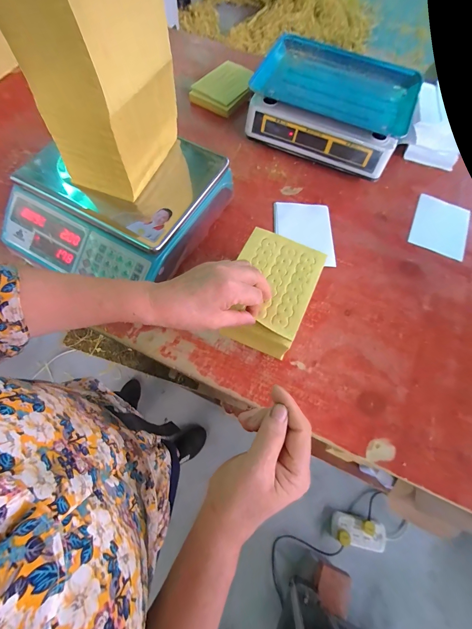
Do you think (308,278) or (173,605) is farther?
(308,278)

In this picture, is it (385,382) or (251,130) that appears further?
(251,130)

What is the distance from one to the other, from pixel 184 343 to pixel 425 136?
0.704 m

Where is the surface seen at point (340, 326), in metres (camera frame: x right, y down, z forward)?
(0.183, 0.021, 0.475)

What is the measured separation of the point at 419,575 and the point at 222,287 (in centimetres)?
148.1

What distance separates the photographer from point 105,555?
190 millimetres

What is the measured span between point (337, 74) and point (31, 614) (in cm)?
90.1

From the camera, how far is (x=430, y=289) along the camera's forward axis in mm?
508

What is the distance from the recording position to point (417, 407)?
417mm

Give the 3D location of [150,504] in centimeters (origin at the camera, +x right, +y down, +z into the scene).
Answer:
(-10.2, 22.8, 32.6)

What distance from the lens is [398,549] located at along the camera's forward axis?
108.2 centimetres

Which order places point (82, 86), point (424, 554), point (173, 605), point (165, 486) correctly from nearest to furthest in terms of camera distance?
point (173, 605) → point (82, 86) → point (165, 486) → point (424, 554)

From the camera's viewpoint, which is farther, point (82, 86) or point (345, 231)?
point (345, 231)

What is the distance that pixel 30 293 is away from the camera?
0.268 meters

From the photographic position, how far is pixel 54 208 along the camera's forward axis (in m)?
0.449

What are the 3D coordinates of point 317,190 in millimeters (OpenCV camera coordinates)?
(181, -275, 602)

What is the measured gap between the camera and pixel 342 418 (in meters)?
0.415

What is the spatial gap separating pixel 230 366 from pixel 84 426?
0.231 meters

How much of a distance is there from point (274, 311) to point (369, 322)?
8.45 inches

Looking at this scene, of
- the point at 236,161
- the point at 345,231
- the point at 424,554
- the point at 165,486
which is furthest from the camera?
the point at 424,554

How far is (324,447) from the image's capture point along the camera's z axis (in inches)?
34.37

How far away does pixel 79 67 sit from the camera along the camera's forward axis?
0.314 metres

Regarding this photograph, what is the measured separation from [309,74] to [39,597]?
87.6cm
